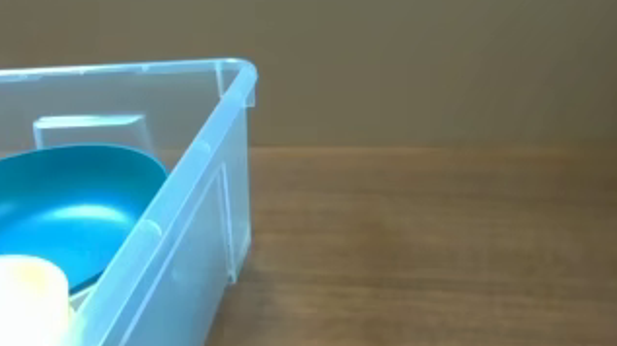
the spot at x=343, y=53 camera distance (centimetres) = 59.2
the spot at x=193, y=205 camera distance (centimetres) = 28.1
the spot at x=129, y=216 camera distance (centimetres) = 44.7
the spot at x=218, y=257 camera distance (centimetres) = 38.2
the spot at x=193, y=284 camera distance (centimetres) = 31.9
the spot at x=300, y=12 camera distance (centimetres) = 58.0
